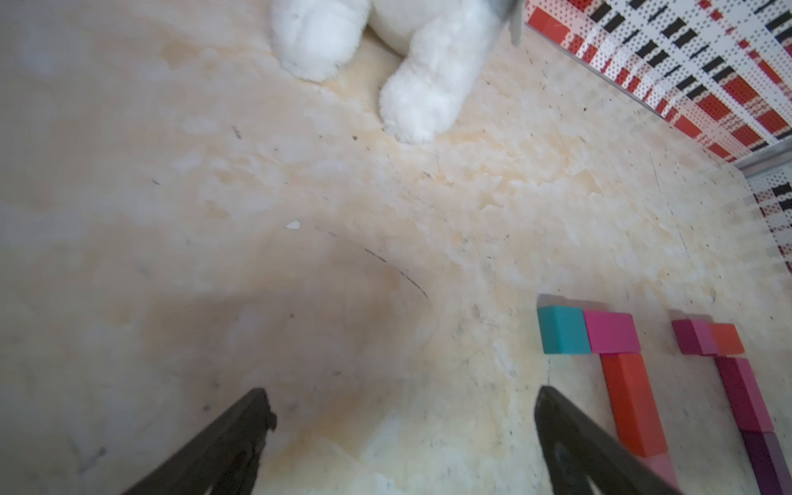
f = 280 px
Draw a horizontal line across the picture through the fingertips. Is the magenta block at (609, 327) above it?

yes

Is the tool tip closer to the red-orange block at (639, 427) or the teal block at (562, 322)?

teal block

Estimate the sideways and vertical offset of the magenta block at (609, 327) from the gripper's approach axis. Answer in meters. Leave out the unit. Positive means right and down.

(0.156, 0.058)

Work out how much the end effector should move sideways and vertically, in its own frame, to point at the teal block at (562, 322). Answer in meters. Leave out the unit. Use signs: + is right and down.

(0.110, 0.042)

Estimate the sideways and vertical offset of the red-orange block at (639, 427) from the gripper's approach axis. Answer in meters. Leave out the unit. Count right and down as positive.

(0.163, 0.101)

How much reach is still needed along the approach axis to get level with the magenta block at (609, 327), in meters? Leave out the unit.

0.097

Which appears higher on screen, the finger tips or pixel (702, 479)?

the finger tips

